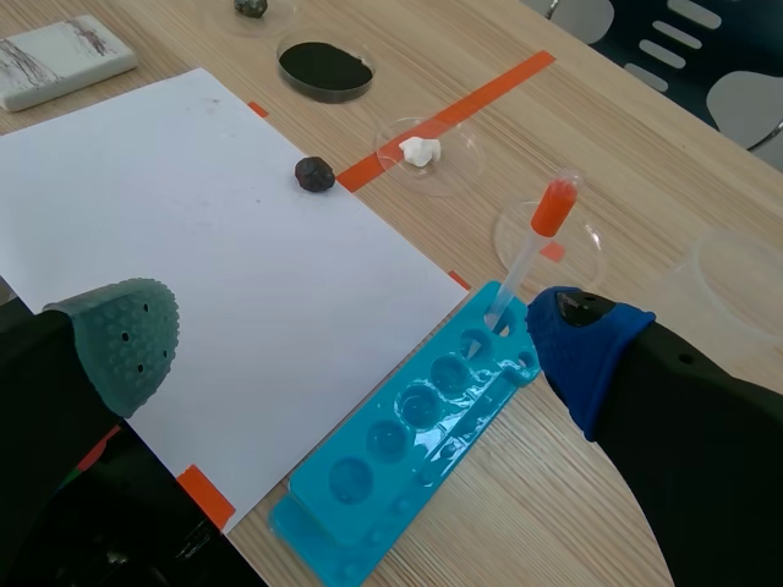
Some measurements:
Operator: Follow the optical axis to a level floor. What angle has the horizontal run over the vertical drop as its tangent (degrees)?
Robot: 32
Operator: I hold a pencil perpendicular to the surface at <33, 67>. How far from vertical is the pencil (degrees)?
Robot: 3
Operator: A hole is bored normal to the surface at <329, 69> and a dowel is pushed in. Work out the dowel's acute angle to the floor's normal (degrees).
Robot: 1
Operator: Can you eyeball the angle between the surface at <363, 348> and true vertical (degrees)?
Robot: 89
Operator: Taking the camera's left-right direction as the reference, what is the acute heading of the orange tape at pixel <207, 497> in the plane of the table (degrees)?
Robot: 42
